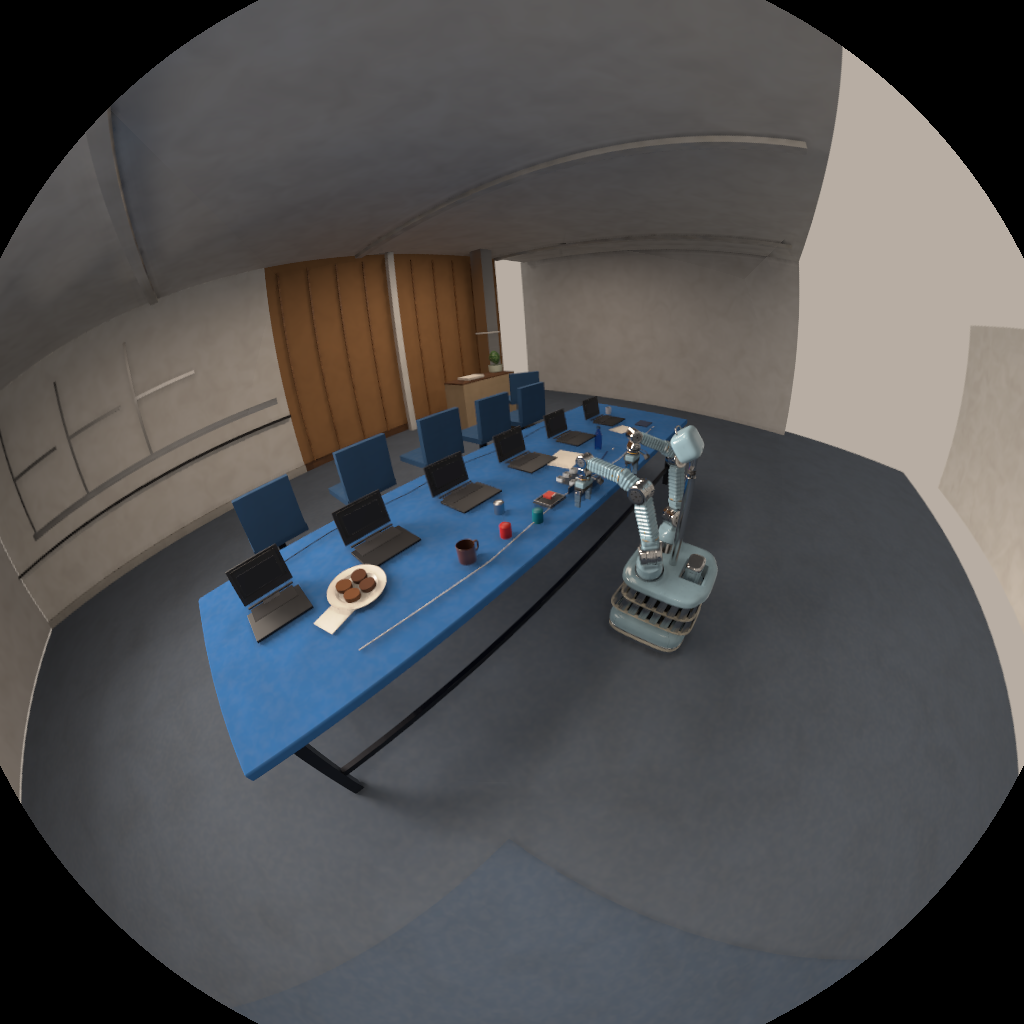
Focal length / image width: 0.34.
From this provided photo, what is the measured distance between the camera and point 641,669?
1.750 m

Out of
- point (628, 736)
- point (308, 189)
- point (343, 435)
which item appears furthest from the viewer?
point (343, 435)

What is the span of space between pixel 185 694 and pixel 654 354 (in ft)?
27.955

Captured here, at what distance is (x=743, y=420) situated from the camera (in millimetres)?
5555

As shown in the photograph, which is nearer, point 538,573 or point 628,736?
point 628,736

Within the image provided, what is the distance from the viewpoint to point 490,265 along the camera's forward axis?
18.206 feet

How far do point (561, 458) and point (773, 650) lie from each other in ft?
6.687

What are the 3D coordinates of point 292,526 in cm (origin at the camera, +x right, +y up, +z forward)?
(-169.9, -11.2, 229.2)

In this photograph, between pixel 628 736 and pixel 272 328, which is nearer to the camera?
pixel 628 736

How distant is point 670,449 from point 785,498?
281.4 centimetres

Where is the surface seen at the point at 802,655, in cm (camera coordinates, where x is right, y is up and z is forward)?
(189.8, -93.7, 154.3)

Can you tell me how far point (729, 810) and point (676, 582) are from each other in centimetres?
124.4

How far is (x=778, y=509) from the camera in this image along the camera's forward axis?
2996 millimetres

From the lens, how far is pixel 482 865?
898 millimetres

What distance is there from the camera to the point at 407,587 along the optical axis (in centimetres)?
144.1

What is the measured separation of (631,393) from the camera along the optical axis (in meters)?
6.975

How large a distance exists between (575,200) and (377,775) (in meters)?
5.490

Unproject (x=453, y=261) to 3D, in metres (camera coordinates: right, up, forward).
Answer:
(-1.186, 5.079, 5.632)

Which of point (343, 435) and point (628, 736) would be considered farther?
point (343, 435)

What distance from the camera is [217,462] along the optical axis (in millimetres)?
3708

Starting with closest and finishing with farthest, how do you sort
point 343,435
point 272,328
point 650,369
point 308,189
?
1. point 308,189
2. point 272,328
3. point 343,435
4. point 650,369

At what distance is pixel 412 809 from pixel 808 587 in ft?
10.150

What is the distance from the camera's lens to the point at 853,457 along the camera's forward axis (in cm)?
416.5
